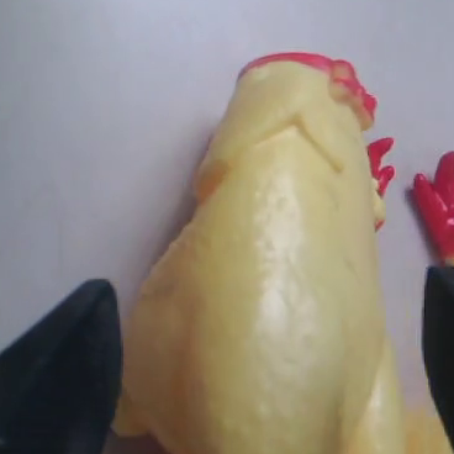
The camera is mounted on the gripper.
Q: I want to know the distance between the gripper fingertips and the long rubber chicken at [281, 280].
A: Approximately 0.4 in.
